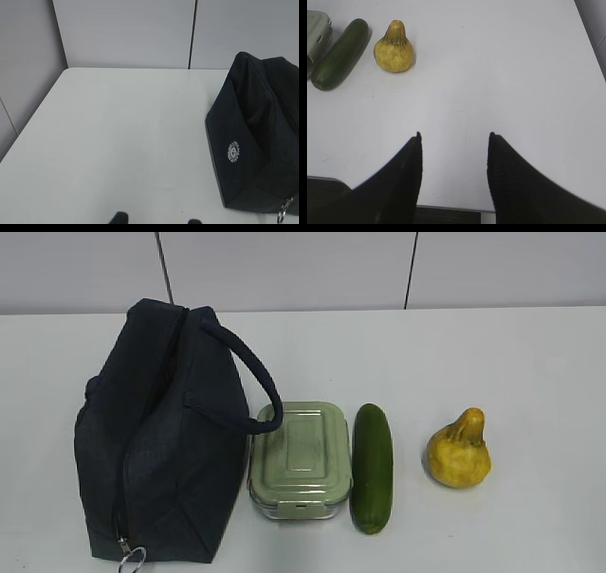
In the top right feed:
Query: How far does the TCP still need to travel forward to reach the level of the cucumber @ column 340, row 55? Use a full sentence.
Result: The forward offset of the cucumber @ column 340, row 55 from the gripper's fingertips along the approach axis is 300 mm.
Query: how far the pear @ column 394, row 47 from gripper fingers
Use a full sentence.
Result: The straight-line distance between the gripper tips and the pear @ column 394, row 47 is 307 mm.
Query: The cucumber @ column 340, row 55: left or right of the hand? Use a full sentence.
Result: To line up with the cucumber @ column 340, row 55, the gripper must shift left.
